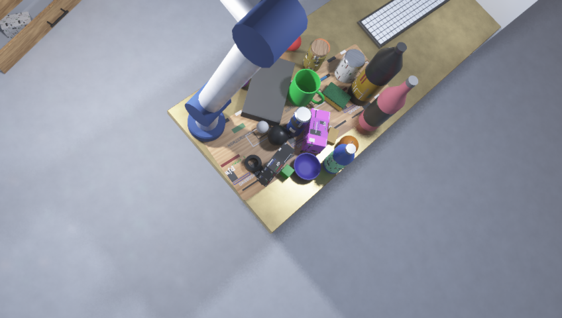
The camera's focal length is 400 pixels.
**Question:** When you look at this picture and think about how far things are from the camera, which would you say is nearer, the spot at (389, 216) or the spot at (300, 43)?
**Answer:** The spot at (300, 43).

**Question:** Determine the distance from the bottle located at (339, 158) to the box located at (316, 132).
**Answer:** 0.12 meters.

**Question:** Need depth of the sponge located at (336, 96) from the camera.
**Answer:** 1.37 meters.

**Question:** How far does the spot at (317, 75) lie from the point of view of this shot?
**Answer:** 1.29 meters.

